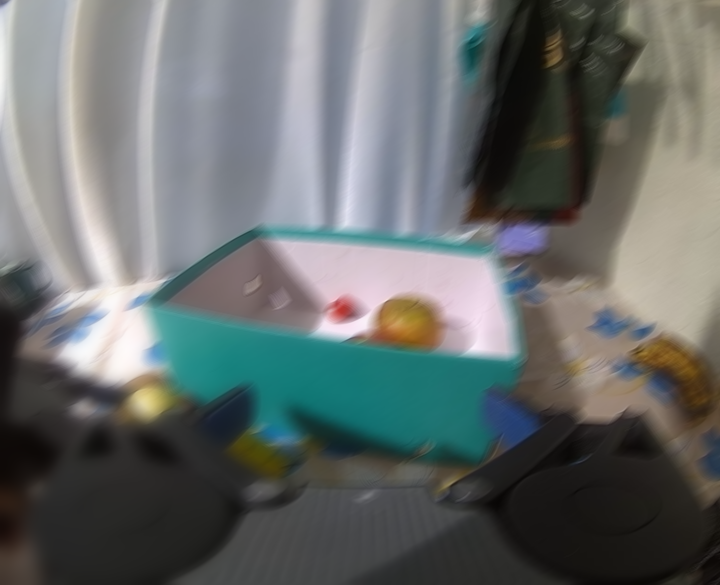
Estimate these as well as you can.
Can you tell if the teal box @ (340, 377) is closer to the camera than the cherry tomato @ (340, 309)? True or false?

true

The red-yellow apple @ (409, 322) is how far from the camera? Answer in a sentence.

The red-yellow apple @ (409, 322) lies at roughly 33.4 cm from the camera.

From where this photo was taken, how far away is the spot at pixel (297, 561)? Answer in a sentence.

The spot at pixel (297, 561) is at a depth of 3.8 cm.

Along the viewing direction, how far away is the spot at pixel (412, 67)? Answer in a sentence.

In this image, the depth of the spot at pixel (412, 67) is roughly 49.8 cm.

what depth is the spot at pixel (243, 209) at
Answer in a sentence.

The depth at the spot at pixel (243, 209) is 56.5 cm.

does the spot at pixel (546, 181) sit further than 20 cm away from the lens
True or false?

true

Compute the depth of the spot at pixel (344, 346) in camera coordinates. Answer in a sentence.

The depth at the spot at pixel (344, 346) is 21.0 cm.

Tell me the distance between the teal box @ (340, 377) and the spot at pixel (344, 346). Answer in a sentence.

The direct distance between the teal box @ (340, 377) and the spot at pixel (344, 346) works out to 2.7 cm.

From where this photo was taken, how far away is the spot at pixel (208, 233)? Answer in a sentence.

The distance between the lens and the spot at pixel (208, 233) is 55.6 cm.

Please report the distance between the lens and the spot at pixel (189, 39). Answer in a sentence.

The camera is separated from the spot at pixel (189, 39) by 37.7 cm.

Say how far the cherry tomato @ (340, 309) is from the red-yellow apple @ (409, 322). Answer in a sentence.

The cherry tomato @ (340, 309) and the red-yellow apple @ (409, 322) are 11.7 cm apart.

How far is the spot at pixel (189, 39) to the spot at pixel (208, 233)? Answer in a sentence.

The straight-line distance between the spot at pixel (189, 39) and the spot at pixel (208, 233) is 33.6 cm.

